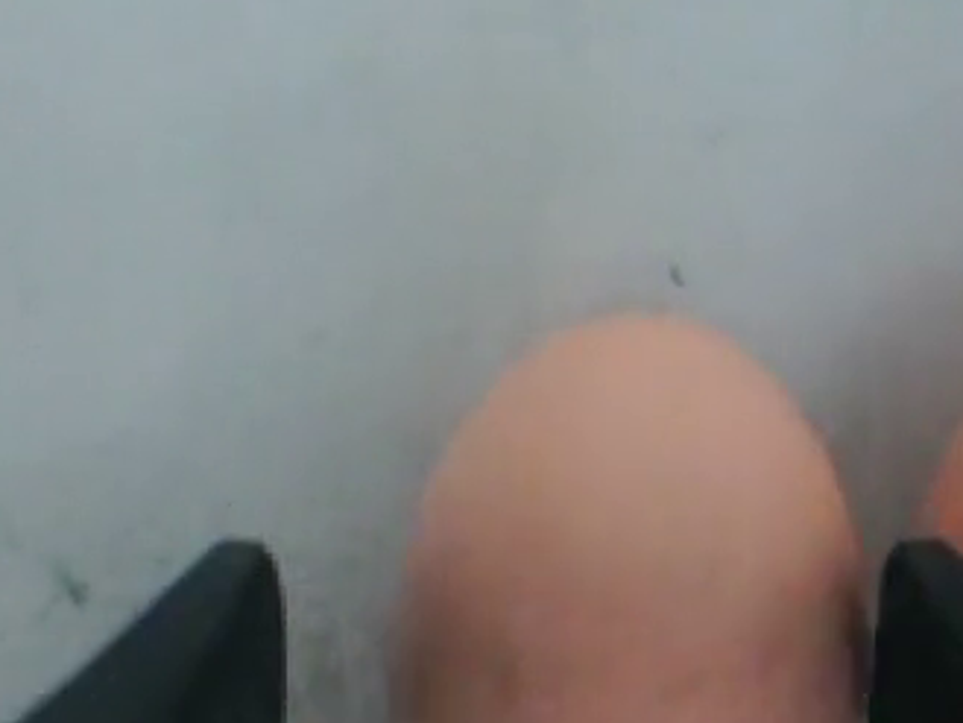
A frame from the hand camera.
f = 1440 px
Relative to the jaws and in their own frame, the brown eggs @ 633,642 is 0.3 cm to the right, 0.6 cm up and 0.8 cm back.
